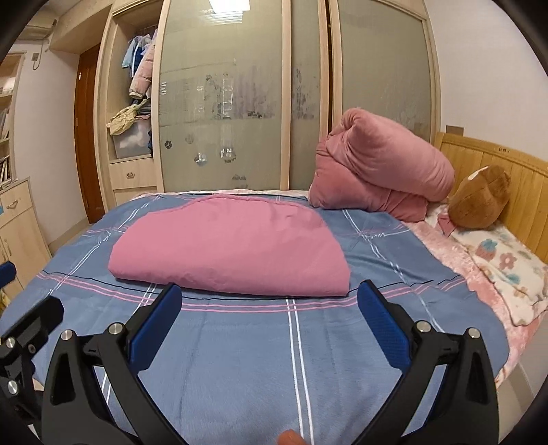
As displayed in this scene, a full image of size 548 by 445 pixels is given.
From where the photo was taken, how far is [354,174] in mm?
822

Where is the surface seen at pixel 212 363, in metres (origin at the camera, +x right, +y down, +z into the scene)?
(-0.094, 0.223, 0.275)

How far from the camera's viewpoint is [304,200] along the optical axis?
1.020 metres

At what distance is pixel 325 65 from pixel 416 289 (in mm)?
1227

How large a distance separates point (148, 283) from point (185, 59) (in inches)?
47.24

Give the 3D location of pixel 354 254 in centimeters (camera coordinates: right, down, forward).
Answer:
(24.3, 8.9, 57.6)

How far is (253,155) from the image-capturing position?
3.847 feet

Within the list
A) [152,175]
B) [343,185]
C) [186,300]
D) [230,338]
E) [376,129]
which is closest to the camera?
[230,338]

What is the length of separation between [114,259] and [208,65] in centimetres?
110.7

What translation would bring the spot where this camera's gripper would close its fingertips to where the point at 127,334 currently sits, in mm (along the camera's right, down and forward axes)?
(-59, 9, -67)

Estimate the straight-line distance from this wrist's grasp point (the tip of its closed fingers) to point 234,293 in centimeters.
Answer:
32.0

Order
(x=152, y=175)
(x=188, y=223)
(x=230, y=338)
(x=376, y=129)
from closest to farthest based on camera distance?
(x=230, y=338) < (x=188, y=223) < (x=376, y=129) < (x=152, y=175)

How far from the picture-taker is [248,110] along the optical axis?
1053mm

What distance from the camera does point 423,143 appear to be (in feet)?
2.327

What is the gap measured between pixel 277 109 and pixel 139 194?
1.069 m

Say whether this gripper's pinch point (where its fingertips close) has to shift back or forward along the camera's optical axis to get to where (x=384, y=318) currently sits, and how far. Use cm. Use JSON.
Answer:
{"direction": "back", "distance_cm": 5.0}

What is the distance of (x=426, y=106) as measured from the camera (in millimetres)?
1019

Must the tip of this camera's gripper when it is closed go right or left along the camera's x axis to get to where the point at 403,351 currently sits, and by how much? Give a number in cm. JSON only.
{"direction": "right", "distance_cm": 5.0}

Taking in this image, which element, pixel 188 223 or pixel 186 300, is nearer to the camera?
pixel 186 300

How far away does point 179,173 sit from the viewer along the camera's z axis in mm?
1181

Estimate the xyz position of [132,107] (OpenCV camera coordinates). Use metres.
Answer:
(-0.941, -0.790, 1.050)

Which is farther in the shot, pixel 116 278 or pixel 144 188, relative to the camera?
pixel 144 188

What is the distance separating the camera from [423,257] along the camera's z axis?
1.775 feet

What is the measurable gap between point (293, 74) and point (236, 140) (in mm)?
521

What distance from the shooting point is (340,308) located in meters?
0.392

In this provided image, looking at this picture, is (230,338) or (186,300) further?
(186,300)

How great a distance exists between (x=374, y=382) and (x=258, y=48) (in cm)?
142.1
